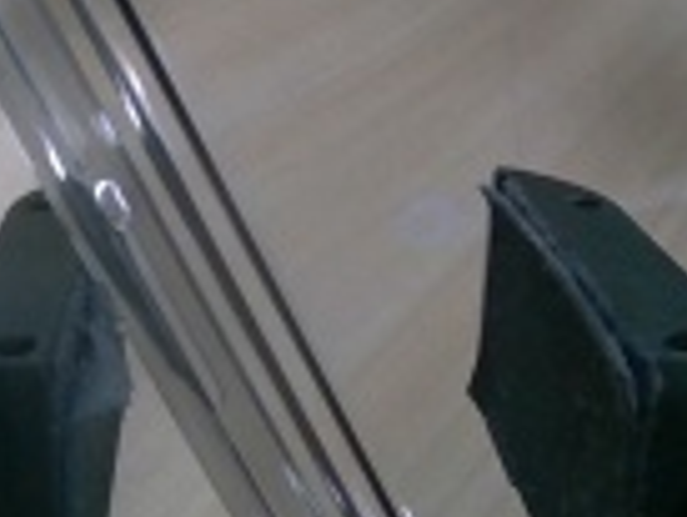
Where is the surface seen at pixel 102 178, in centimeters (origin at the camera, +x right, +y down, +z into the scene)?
(-1.8, -0.6, 8.0)

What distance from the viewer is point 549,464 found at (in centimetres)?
9.2

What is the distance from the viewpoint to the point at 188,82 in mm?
168

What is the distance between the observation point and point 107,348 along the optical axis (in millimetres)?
86

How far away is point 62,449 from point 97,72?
0.03 m

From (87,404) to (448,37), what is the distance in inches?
5.52

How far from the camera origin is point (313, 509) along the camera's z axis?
0.291ft

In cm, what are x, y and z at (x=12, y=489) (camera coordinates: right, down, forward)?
(-2.2, 1.5, 7.2)

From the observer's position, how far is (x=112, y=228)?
0.266 feet

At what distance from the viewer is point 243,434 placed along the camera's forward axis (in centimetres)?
8.6

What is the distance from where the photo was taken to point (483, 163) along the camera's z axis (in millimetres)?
195

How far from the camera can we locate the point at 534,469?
0.315 feet

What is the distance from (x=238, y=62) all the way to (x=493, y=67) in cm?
5.5

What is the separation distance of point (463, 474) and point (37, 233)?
91 mm

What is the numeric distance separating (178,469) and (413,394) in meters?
0.04

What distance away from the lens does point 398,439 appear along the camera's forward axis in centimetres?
16.0

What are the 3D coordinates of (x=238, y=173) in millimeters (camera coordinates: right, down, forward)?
(-16, -13, 166)
